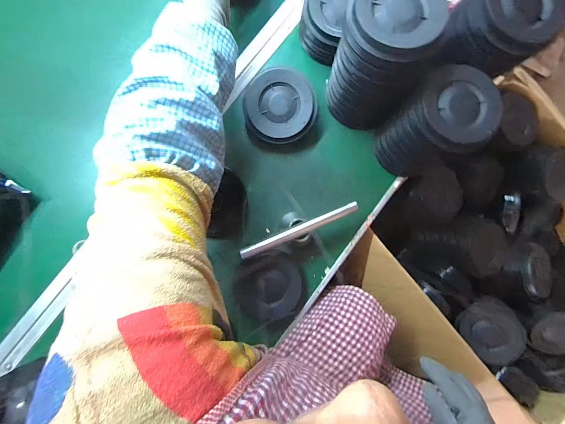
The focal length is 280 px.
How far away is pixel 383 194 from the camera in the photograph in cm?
52.5

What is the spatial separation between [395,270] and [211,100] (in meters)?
0.465

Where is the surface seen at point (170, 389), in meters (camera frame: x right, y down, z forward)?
(-0.066, 0.105, 0.165)

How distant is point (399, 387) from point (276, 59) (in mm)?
677

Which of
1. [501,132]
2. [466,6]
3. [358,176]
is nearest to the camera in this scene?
[466,6]

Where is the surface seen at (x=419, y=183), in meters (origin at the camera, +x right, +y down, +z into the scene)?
(0.284, -0.058, 0.580)

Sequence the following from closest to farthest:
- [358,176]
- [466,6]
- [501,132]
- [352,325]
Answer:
[466,6] → [352,325] → [358,176] → [501,132]

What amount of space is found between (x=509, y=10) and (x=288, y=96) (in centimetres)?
30.3

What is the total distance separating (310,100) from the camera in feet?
1.510

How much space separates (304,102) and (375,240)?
0.961 feet

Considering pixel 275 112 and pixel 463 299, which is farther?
pixel 463 299

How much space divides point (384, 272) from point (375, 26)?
439 mm

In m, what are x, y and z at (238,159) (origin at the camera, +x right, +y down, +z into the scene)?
(-0.077, -0.091, 0.488)

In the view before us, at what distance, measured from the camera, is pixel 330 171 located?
513 millimetres

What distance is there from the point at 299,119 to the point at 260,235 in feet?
0.690

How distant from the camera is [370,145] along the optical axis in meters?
0.507

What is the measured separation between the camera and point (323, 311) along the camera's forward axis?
0.491m

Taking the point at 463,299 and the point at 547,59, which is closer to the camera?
the point at 463,299

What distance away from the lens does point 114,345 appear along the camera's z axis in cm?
16.7

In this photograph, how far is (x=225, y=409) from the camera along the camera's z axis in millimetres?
184

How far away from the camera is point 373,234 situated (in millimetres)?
553

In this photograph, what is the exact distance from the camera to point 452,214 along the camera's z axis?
1.964ft

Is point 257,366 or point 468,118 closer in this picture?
point 257,366
